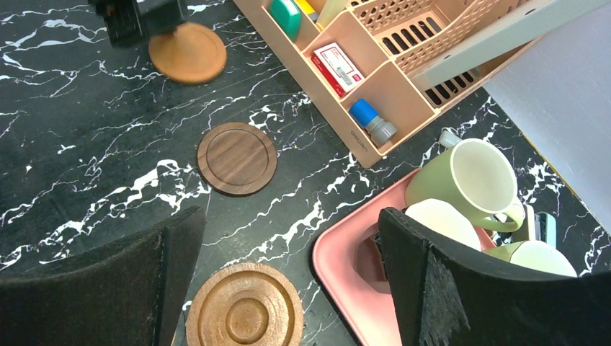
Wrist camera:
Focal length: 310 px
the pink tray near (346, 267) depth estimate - 34.5 centimetres.
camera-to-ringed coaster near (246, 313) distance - 30.0 centimetres.
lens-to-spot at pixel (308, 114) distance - 40.7 centimetres.
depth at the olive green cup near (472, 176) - 34.3 centimetres.
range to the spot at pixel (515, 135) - 50.5 centimetres.
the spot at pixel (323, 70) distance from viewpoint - 39.6 centimetres.
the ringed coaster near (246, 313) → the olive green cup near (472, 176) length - 27.8 centimetres.
